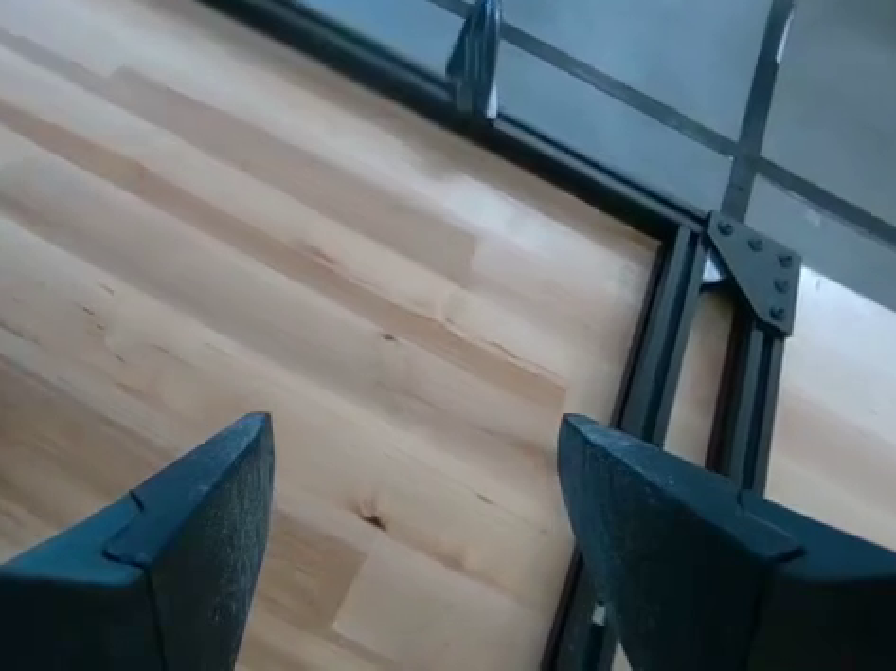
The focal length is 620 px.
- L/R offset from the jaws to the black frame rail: Right 19.0 cm
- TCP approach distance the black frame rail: 24.7 cm
